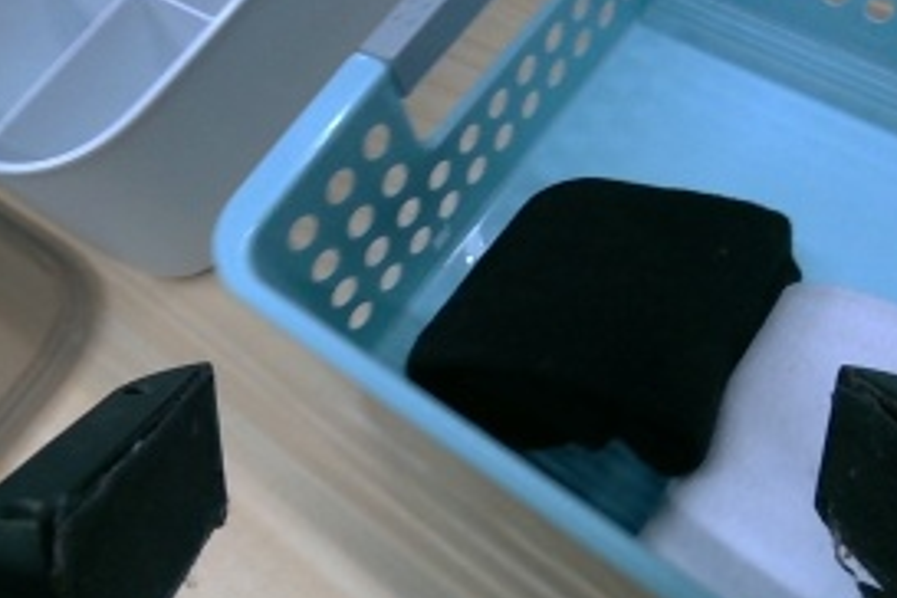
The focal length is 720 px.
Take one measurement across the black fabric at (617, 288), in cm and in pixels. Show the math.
Real size ≈ 8.3 cm
Opposite edges: (533, 449), (669, 191)
Size in pixels = √((669 − 533)² + (449 − 191)²) = 292 px
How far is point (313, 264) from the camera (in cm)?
18.2
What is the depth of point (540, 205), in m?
0.210
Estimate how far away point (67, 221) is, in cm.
20.8
